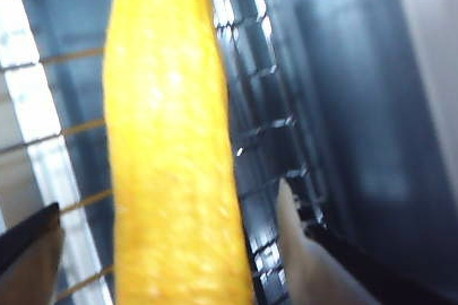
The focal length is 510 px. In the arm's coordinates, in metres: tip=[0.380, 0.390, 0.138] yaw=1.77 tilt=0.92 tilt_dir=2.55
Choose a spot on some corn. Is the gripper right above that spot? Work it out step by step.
Corn: at (172, 189)
Going straight down, the gripper lands at: (174, 216)
Error right in the picture ~ -0.003 m
Error up in the picture ~ 0.007 m
Picture right, in the arm's axes = (cos(yaw), sin(yaw)) = (cos(1.77), sin(1.77)) = (-0.198, 0.980)
Picture up, in the arm's axes = (-sin(yaw), cos(yaw)) = (-0.980, -0.198)
Move = error right * picture right + error up * picture up = -0.003 * (-0.198, 0.980) + 0.007 * (-0.980, -0.198) = (-0.006, -0.004) m
New position = tip + move = (0.380, 0.390) + (-0.006, -0.004) = (0.374, 0.386) m
Distance to move = sqrt((-0.006)**2 + (-0.004)**2) = 0.007 m
Lined up (within 0.02 m)? 0.007 < 0.02, so yes
